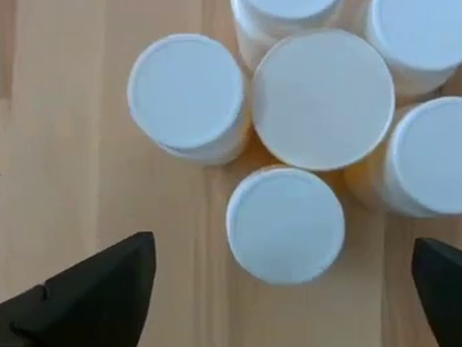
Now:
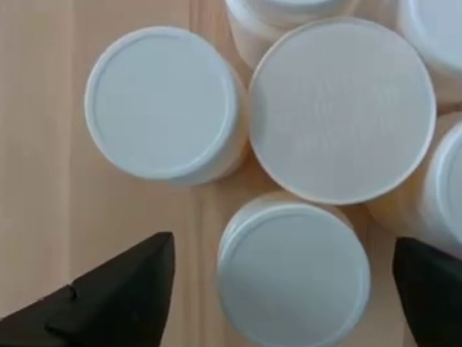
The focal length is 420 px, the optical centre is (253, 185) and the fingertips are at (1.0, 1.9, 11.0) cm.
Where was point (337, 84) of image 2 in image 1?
[319, 79]
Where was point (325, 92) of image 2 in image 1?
[310, 85]
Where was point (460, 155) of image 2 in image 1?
[411, 132]
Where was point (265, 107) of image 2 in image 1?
[264, 99]
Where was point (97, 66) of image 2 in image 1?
[137, 64]
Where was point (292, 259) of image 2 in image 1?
[284, 210]
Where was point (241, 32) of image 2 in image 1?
[245, 40]
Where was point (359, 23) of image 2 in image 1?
[336, 33]
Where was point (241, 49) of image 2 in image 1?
[246, 55]
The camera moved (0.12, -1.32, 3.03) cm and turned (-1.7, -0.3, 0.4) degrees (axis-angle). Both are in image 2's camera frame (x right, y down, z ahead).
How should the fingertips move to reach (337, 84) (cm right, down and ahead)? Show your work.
In image 1: (319, 79)
Lens distortion: small
Corrected for the turn = (319, 79) rotated by (1.7, 0.3, -0.4) degrees = (321, 65)
Disparity in y = 65 − 84 = -19 px
Pixels from centre = 65 − 185 = -120 px
Depth = (focal length × move down − pixels from centre × move ahead) / disparity = (420 × (-1.32) − (-120) × 3.03) / (-19) = (-554.4 − (-363.6)) / (-19) = -190.8 / (-19) = 10.0 cm
Right of the camera = (x − centre x) × depth / focal length = (337 − 253) × 10.0 / 420 = 2.0 cm
Down from the camera = (y − centre y) × depth / focal length = (84 − 185) × 10.0 / 420 = -2.4 cm
Offset = (right, down, depth) − fingertips = (2.0, -2.4, 10.0) − (1.0, 1.9, 11.0) = (1.0, -4.3, -1.0) cm
Between the fingers? no
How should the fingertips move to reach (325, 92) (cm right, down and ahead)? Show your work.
In image 1: (310, 85)
Lens distortion: small
Corrected for the turn = (310, 85) rotated by (1.7, 0.3, -0.4) degrees = (312, 71)
Disparity in y = 71 − 92 = -21 px
Pixels from centre = 71 − 185 = -114 px
Depth = (focal length × move down − pixels from centre × move ahead) / disparity = (420 × (-1.32) − (-114) × 3.03) / (-21) = (-554.4 − (-345.42)) / (-21) = -208.98 / (-21) = 10.0 cm
Right of the camera = (x − centre x) × depth / focal length = (325 − 253) × 10.0 / 420 = 1.7 cm
Down from the camera = (y − centre y) × depth / focal length = (92 − 185) × 10.0 / 420 = -2.2 cm
Offset = (right, down, depth) − fingertips = (1.7, -2.2, 10.0) − (1.0, 1.9, 11.0) = (0.7, -4.1, -1.0) cm
Between the fingers? no
